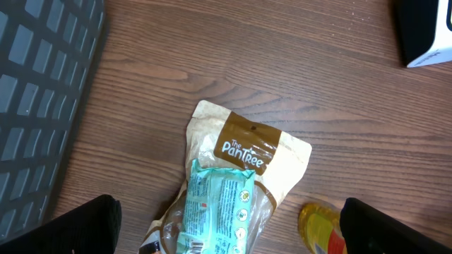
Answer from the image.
Hooking the yellow bottle located at (319, 228) and towing it rightward across the picture would take it which way, toward the centre or away from the centre? Answer: Away from the centre
Trimming a strip off just one side edge, which side, right or left, would you crop to cut out the teal packet located at (217, 214) but keep the yellow bottle located at (319, 228)? Answer: Left
